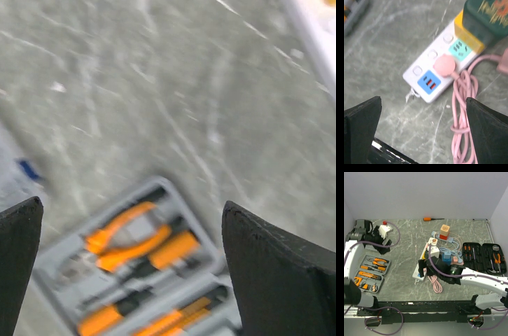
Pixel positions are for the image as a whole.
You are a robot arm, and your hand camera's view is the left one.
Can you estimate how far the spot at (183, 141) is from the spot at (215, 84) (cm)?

roughly 7.0 cm

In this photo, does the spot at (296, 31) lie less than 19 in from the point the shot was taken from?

yes

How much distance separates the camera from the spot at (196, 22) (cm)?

Roughly 32.4 cm from the viewpoint.

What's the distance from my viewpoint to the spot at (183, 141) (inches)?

I'd estimate 13.3 in.

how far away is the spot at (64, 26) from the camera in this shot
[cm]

I'd say 32.6 cm.

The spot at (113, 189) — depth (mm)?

Somewhere near 344 mm.

